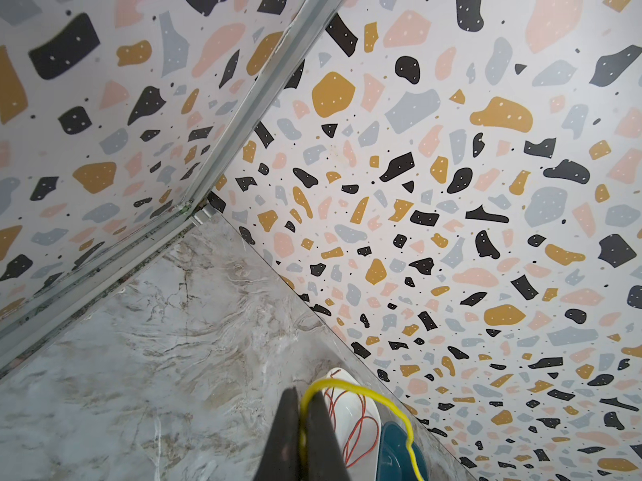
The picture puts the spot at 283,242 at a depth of 59.5 centimeters.
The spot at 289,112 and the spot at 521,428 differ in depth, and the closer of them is the spot at 289,112.
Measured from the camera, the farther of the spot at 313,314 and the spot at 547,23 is the spot at 313,314.
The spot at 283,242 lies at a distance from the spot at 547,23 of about 49.0 centimeters.
